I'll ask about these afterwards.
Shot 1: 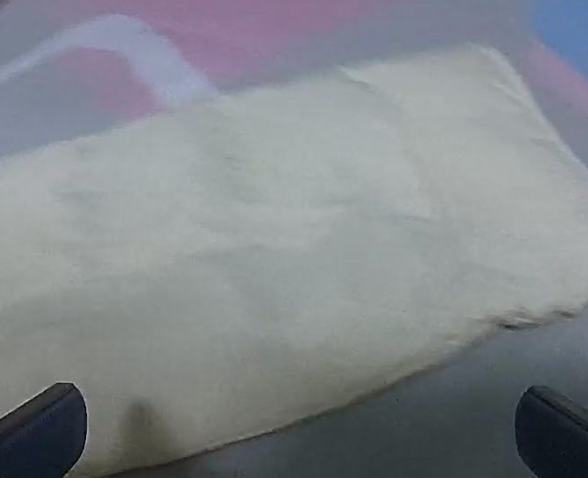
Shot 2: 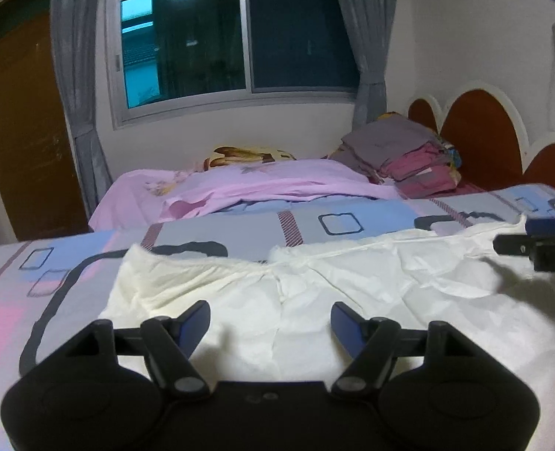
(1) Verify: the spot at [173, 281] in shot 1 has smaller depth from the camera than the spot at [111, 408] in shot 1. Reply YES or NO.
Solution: NO
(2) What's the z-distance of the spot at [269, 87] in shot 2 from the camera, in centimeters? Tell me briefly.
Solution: 161cm, roughly.
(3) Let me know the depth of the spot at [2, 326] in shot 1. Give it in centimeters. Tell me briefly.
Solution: I'd estimate 21cm.
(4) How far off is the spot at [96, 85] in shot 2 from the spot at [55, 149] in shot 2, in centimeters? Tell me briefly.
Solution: Approximately 52cm.
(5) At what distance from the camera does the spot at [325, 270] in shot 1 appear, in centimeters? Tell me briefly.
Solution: Maybe 22cm.
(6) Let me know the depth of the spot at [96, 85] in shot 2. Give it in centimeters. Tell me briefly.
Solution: It's roughly 128cm from the lens.
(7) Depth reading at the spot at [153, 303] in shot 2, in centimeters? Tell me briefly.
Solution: That's 20cm.
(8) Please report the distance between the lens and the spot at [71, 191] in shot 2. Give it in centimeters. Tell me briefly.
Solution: Approximately 149cm.
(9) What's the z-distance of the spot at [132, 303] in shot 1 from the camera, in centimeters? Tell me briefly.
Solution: Looks like 22cm.
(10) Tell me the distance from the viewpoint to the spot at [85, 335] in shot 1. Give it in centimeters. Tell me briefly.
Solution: 21cm from the camera.
